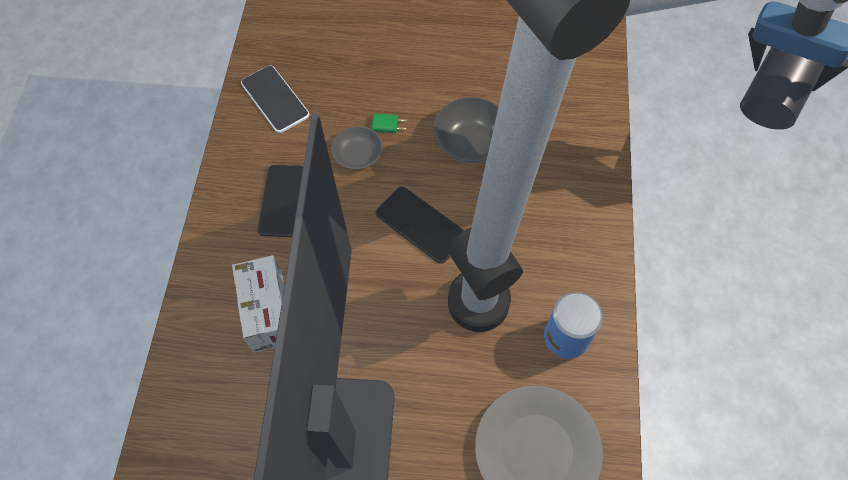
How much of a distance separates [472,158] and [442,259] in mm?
214

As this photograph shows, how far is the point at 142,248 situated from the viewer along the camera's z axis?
2192 mm

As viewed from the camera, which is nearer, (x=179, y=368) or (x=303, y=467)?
(x=303, y=467)

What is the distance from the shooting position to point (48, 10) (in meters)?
2.63

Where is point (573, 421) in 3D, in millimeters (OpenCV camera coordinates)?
(230, 279, 1103)

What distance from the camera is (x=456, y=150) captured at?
1334 millimetres

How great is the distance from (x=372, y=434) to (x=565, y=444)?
0.30 meters

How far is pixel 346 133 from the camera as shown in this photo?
1.34 m

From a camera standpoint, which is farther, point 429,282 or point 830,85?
point 830,85

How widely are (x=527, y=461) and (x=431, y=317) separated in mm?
274

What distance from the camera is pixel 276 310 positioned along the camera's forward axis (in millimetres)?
1122

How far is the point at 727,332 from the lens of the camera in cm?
204.8

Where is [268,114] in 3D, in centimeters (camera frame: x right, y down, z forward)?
(-29.8, -24.0, 137.2)

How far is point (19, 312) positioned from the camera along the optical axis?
2104mm

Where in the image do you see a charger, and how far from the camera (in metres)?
[386, 123], 1.348 metres

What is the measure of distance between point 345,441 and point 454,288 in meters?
0.32

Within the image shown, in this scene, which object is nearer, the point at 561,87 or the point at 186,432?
the point at 561,87

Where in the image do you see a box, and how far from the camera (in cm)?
(259, 300), 113.0 cm

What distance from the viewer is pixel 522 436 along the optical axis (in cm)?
110.1
